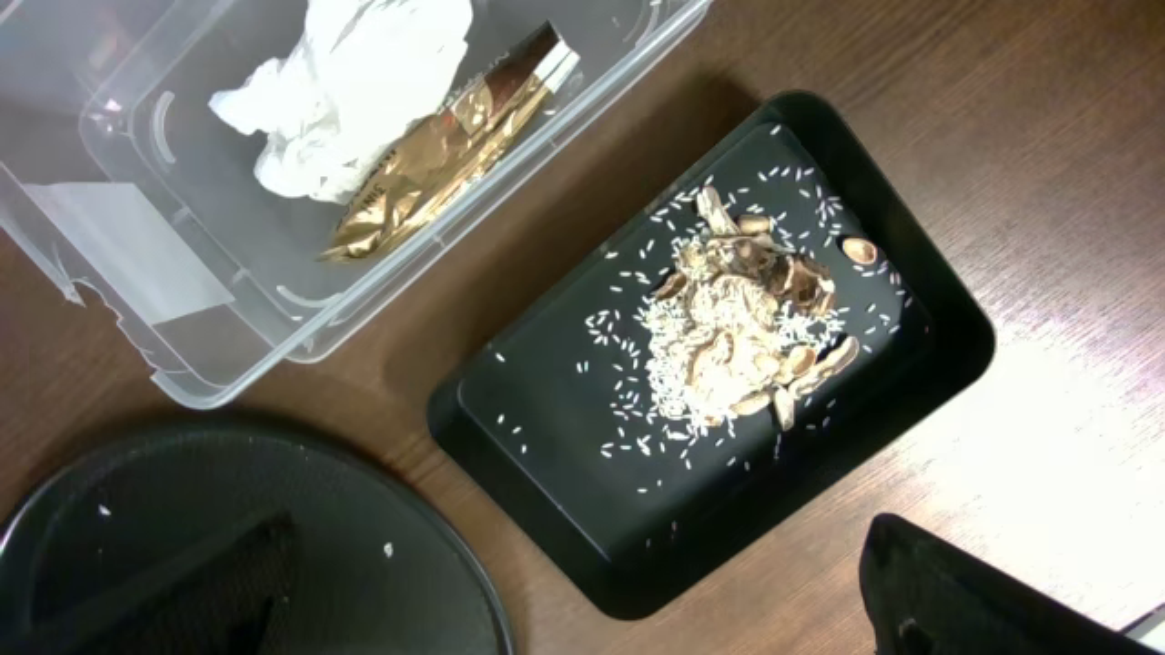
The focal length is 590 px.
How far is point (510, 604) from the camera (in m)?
0.401
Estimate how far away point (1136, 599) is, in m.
0.382
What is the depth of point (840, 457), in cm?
34.6
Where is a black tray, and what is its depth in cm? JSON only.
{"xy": [638, 519], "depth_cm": 38.2}
